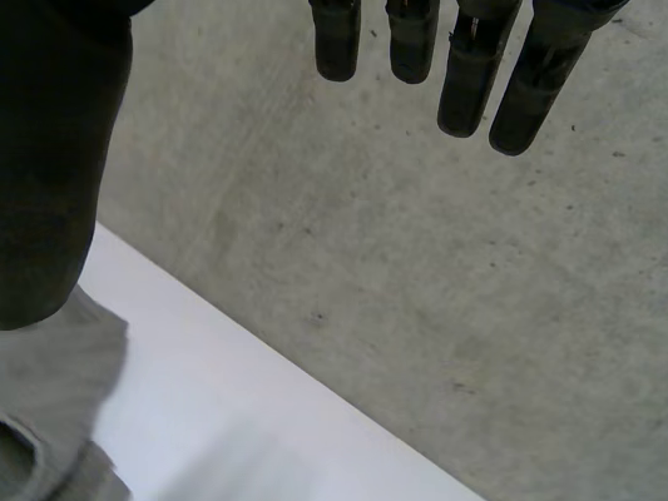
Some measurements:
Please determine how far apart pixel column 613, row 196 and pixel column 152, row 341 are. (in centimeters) 55.2
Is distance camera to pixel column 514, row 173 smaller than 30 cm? nope
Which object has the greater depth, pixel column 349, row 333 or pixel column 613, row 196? pixel column 349, row 333
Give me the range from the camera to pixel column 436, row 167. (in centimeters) 61.9
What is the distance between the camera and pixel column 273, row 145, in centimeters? 66.2
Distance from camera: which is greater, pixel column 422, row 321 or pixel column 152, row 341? pixel column 422, row 321
